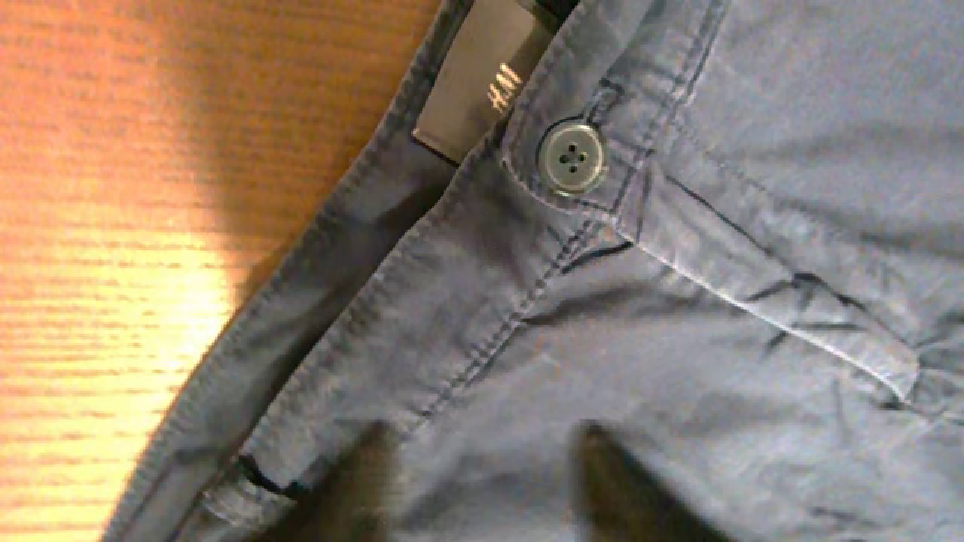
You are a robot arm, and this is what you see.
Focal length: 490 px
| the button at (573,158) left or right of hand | Right. |
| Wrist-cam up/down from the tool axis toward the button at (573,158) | Up. |
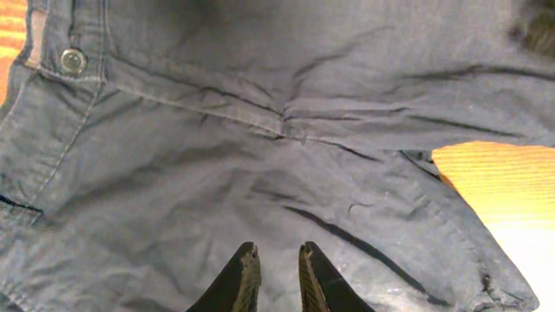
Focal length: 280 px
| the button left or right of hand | Left. |
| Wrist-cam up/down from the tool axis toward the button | Up. |
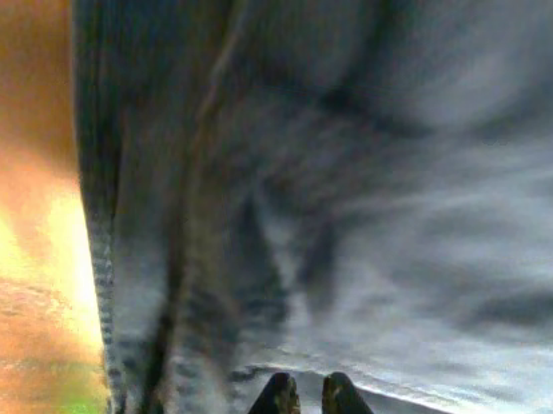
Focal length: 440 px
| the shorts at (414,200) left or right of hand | Right. |
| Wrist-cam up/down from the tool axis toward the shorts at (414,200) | Up. |
